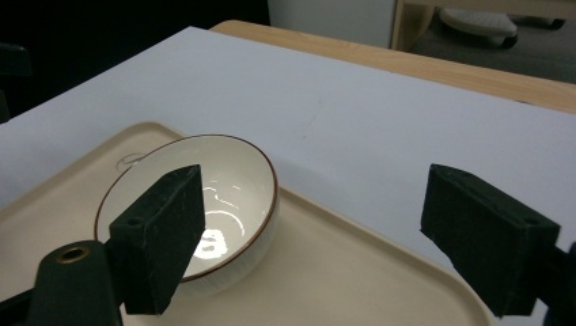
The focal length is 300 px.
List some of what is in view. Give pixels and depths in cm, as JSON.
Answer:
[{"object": "bowl", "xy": [234, 184], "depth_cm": 22.4}]

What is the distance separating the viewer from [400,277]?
198 millimetres

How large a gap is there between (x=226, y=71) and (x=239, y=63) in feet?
0.090

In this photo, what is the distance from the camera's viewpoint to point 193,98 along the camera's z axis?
38.8cm

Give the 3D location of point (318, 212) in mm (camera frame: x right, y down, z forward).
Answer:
(25, 40, 235)

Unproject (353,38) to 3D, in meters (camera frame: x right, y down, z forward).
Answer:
(0.319, -0.597, 1.417)

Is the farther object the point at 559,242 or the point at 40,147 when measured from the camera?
the point at 40,147

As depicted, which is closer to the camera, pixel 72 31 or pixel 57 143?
pixel 57 143

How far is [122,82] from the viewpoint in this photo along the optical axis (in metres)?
0.445

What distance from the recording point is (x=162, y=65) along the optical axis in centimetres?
46.9

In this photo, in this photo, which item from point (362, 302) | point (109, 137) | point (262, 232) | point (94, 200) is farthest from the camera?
point (109, 137)

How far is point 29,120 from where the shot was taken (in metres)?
0.397

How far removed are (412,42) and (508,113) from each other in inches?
56.33

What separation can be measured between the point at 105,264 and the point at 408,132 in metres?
0.291

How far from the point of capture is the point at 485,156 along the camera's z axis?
0.864 ft

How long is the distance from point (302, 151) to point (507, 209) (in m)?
0.232

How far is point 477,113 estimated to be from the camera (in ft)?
1.003

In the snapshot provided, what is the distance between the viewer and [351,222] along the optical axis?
223mm
